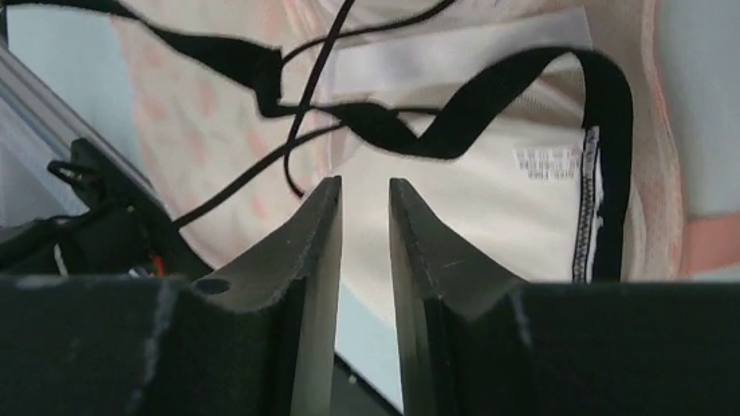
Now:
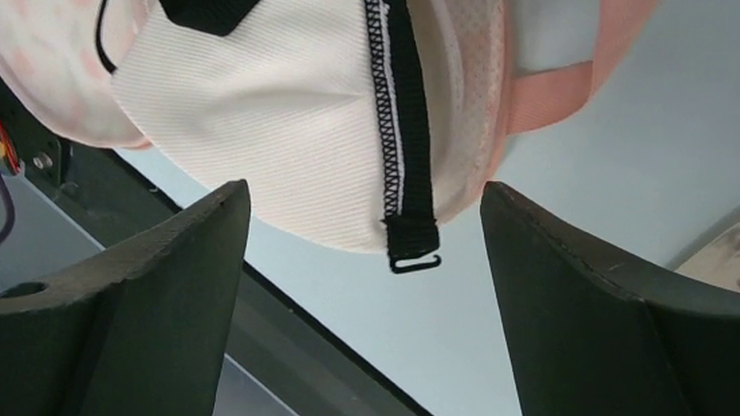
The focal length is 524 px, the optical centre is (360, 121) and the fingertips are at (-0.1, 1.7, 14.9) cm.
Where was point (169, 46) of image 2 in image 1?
[366, 184]
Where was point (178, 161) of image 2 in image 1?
[361, 295]
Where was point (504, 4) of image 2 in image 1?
[679, 162]
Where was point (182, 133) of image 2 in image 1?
[363, 266]
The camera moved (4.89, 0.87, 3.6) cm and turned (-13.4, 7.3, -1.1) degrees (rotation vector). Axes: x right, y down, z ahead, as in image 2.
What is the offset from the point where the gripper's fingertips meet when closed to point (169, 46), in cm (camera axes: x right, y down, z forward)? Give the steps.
In image 1: (366, 184)
Lens distortion: small
With the camera's turn undone = (366, 184) rotated by (13.4, -7.3, 1.1) degrees = (299, 60)
Parallax in x = 299 - 169 = 130 px
Pixels from centre = 299 - 360 = -61 px
Depth = (focal length × move right - pixels from centre × move ahead) / parallax = (524 × 4.89 - (-61) × 3.6) / 130 = (2562.36 - (-219.6)) / 130 = 2781.96 / 130 = 21.4 cm
Right of the camera = (x - centre x) × depth / focal length = (169 - 360) × 21.4 / 524 = -7.8 cm
Down from the camera = (y - centre y) × depth / focal length = (46 - 121) × 21.4 / 524 = -3.1 cm
From the fingertips = (right, down, depth) - fingertips = (-7.8, -3.1, 21.4) - (-0.1, 1.7, 14.9) = (-7.7, -4.8, 6.5) cm
Between the fingers? no
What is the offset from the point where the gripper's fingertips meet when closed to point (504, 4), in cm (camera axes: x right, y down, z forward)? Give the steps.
In image 1: (679, 162)
Lens distortion: small
With the camera's turn undone = (679, 162) rotated by (13.4, -7.3, 1.1) degrees = (596, 45)
Parallax in x = 596 - 504 = 92 px
Pixels from centre = 596 - 360 = 236 px
Depth = (focal length × move right - pixels from centre × move ahead) / parallax = (524 × 4.89 - 236 × 3.6) / 92 = (2562.36 - 849.6) / 92 = 1712.76 / 92 = 18.6 cm
Right of the camera = (x - centre x) × depth / focal length = (504 - 360) × 18.6 / 524 = 5.1 cm
Down from the camera = (y - centre y) × depth / focal length = (4 - 121) × 18.6 / 524 = -4.2 cm
From the fingertips = (right, down, depth) - fingertips = (5.1, -4.2, 18.6) - (-0.1, 1.7, 14.9) = (5.2, -5.9, 3.7) cm
Between the fingers? no
